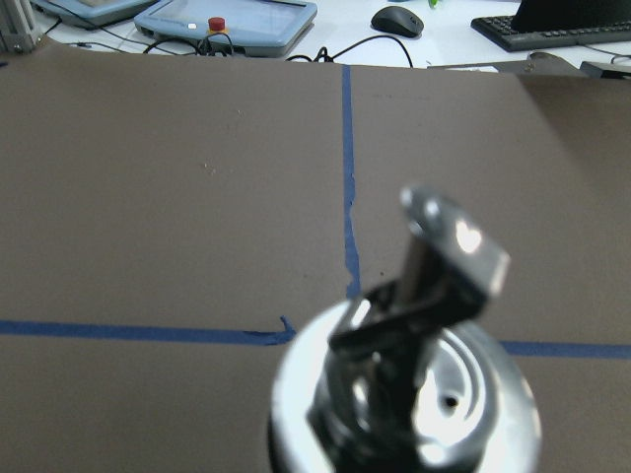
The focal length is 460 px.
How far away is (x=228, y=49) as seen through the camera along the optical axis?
778mm

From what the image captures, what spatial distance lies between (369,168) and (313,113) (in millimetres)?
106

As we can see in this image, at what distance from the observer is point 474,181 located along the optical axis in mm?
409

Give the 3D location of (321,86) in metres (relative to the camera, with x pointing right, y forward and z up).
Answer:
(0.006, 0.523, 0.171)

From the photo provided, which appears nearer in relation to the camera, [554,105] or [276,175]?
[276,175]

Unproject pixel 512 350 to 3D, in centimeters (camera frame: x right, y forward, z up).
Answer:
(12.4, 28.9, -7.3)

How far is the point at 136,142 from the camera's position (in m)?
0.43

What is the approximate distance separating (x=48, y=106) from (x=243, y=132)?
0.667ft

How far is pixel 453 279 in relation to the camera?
5.56 inches

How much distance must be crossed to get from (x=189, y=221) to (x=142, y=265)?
0.05m

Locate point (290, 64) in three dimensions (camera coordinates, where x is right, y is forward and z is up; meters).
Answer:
(-0.032, 0.558, 0.209)

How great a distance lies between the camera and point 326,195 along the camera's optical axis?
0.39 meters

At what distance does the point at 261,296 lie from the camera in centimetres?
30.9

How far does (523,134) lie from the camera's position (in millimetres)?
470

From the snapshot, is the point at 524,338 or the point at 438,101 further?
the point at 438,101

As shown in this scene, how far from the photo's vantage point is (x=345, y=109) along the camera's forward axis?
488 millimetres

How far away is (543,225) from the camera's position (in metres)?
0.37

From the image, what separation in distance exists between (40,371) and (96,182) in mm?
175

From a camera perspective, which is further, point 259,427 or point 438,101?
point 438,101

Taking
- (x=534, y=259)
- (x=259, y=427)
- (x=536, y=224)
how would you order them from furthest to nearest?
(x=536, y=224) > (x=534, y=259) > (x=259, y=427)

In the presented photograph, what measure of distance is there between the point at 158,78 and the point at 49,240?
259 mm

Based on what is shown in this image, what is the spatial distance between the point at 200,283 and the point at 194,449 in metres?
0.11

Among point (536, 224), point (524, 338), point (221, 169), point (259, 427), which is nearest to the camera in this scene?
point (259, 427)
